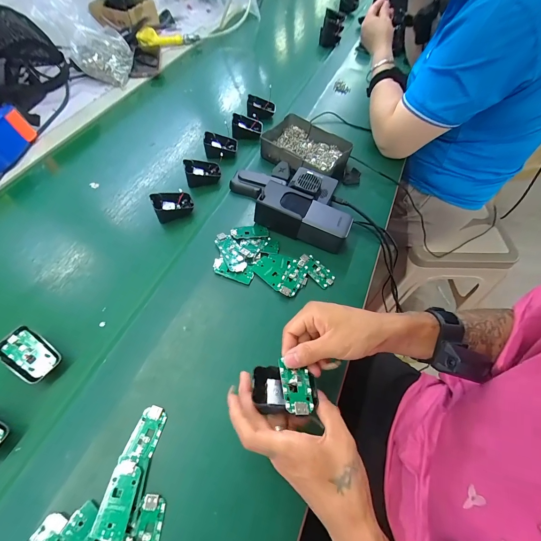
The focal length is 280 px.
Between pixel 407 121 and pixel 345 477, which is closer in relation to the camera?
pixel 345 477

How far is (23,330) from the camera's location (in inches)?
14.14

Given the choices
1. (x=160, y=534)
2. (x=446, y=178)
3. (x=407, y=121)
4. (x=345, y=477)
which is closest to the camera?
(x=345, y=477)

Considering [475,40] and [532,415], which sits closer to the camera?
[532,415]

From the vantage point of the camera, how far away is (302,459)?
24.1cm

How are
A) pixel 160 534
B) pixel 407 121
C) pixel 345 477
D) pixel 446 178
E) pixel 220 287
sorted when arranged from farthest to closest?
1. pixel 446 178
2. pixel 407 121
3. pixel 220 287
4. pixel 160 534
5. pixel 345 477

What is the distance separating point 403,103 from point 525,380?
1.660ft

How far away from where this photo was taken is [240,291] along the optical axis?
428 mm

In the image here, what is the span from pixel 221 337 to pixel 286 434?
0.544 ft

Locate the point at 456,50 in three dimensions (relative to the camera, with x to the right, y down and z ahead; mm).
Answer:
(304, -361, 459)

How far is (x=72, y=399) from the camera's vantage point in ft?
1.15

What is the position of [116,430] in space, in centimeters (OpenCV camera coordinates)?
(-18.1, 18.8, 33.0)

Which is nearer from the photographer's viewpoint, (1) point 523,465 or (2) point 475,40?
(1) point 523,465

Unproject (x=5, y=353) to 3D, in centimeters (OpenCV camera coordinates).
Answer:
(-32.8, 10.3, 34.7)

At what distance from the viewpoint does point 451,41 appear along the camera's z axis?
460mm

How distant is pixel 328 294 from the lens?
1.433ft

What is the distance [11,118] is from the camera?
55.5cm

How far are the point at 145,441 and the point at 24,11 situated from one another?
36.27 inches

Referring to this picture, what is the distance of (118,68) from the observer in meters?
0.73

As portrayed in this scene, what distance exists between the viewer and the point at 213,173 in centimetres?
55.4

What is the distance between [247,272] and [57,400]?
0.30m

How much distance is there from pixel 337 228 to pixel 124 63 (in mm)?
746

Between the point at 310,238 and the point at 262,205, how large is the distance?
0.315 ft
